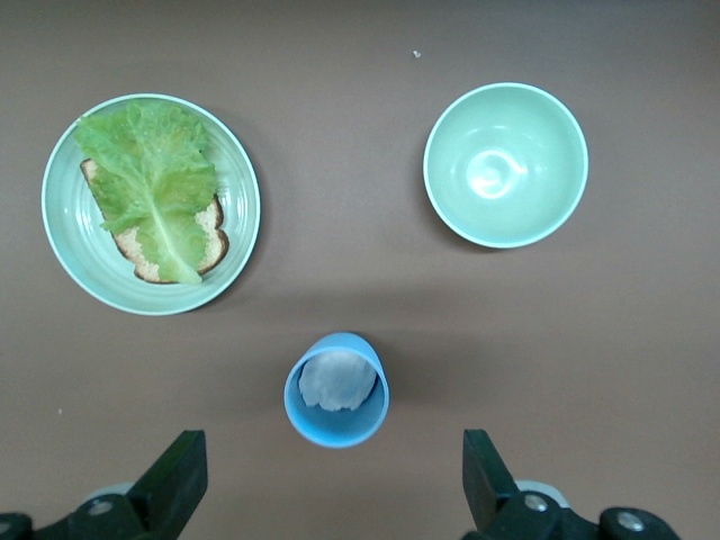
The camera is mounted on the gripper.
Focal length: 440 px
Along the approach direction, how far is the green plate @ (86,250) past the fingertips? Answer in a sentence.
Answer:
The approach depth from the fingertips to the green plate @ (86,250) is about 250 millimeters.
End effector frame, image vertical: up or down toward the green plate @ (86,250)? Answer in a sentence.
Answer:
Per the wrist feed, pointing the jaws at the green plate @ (86,250) needs a move up.
Could you tell me how far to the left or right the green plate @ (86,250) is from the fingers? Answer in a sentence.
Answer:
The off-center distance of the green plate @ (86,250) from the gripper centerline is 252 millimeters to the left.
left/right + up/down from the gripper axis to the green bowl @ (506,151)
Answer in a sentence.
Answer:
Centering the claw on the green bowl @ (506,151) means moving it 140 millimeters to the right and 154 millimeters up.
how far to the blue cup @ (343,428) from the fingertips
Answer in a sentence.
Answer:
The gap from the gripper tips to the blue cup is around 207 millimeters.
distance from camera to the green bowl @ (506,151)? Answer in a sentence.
Answer:
Seen from the camera, the green bowl @ (506,151) lies at a depth of 396 millimeters.
